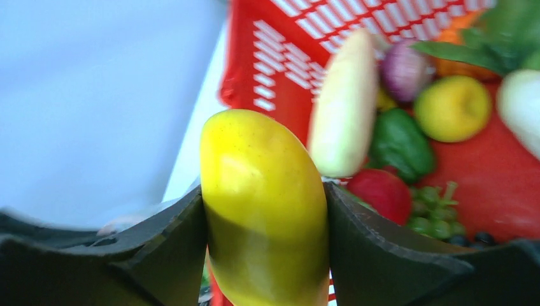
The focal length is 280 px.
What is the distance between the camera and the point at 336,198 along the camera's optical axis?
0.386ft

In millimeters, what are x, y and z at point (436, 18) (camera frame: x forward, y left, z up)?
(333, -209, 163)

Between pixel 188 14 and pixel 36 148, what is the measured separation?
532 millimetres

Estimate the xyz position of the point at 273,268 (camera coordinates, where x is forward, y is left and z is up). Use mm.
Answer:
(106, -3, -45)

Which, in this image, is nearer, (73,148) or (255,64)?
(255,64)

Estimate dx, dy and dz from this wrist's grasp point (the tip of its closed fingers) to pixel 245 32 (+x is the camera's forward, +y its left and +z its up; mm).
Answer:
(155, 22, 150)

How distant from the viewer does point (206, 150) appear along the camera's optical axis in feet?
0.379

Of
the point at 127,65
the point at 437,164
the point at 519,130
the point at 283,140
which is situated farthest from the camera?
the point at 127,65

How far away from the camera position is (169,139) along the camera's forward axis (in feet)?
2.788

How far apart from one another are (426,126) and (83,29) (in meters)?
0.767

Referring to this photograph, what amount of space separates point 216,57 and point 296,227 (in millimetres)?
811

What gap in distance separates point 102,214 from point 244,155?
0.834 meters

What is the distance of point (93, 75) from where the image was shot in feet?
2.288

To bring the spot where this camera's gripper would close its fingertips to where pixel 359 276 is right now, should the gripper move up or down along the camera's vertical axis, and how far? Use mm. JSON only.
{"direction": "down", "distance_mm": 23}

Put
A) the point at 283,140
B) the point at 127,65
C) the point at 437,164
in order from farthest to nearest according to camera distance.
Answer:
the point at 127,65 > the point at 437,164 > the point at 283,140

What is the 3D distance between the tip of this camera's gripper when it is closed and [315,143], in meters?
0.155

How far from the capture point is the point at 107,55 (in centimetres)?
70.8

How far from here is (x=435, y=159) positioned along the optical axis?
1.018 ft

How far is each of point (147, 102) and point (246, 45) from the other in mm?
586

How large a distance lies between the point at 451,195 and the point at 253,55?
27.4 cm

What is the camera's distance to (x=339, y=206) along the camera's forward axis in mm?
111

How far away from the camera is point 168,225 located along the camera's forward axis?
8.6 cm

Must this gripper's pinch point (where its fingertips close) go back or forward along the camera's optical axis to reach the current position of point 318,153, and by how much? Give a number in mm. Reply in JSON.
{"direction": "forward", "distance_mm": 138}

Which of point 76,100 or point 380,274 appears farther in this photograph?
point 76,100

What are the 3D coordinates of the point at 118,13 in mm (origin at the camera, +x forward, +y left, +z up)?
(703, 378, 352)

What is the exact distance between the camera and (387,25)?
34.6 cm
